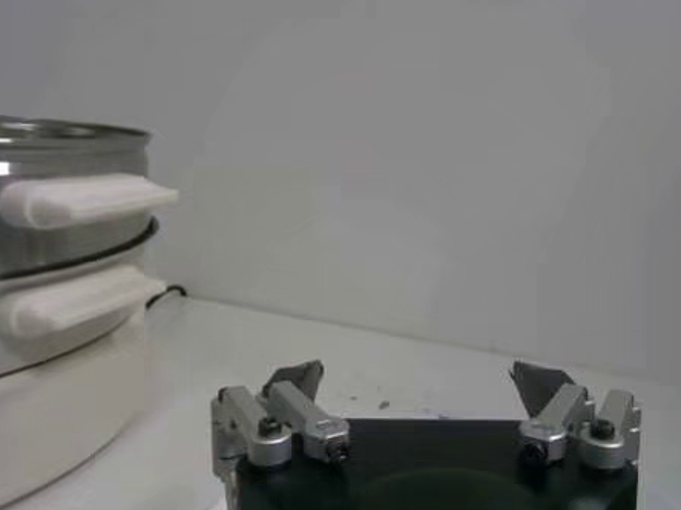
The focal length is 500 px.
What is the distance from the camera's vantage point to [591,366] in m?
0.53

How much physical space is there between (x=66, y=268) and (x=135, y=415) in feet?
0.57

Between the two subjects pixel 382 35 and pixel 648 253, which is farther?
pixel 382 35

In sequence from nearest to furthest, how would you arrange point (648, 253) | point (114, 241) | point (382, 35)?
1. point (114, 241)
2. point (648, 253)
3. point (382, 35)

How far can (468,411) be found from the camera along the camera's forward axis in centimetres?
44.7

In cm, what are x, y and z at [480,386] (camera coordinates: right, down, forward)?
(14.1, 13.2, 49.0)

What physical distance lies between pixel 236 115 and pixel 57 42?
271 millimetres

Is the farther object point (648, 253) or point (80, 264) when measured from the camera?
point (648, 253)

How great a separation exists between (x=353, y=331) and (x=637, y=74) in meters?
0.41

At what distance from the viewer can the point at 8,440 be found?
31.2cm

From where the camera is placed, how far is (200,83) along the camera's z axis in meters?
0.62

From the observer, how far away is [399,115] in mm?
538

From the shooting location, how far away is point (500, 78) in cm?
49.0

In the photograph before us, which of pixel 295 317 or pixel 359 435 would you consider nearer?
pixel 359 435

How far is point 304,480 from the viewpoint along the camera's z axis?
13.5 centimetres

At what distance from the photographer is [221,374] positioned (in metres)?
0.49

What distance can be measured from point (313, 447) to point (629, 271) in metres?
0.46

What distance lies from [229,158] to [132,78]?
0.16m

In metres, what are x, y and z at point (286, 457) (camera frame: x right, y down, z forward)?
(-0.015, 0.057, 0.144)

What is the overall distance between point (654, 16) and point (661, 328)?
30.9 cm

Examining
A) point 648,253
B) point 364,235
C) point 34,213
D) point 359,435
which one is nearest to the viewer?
point 359,435

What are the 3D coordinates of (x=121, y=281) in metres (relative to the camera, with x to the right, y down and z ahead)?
(-0.138, 0.017, 0.336)

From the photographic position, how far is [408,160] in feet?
1.78
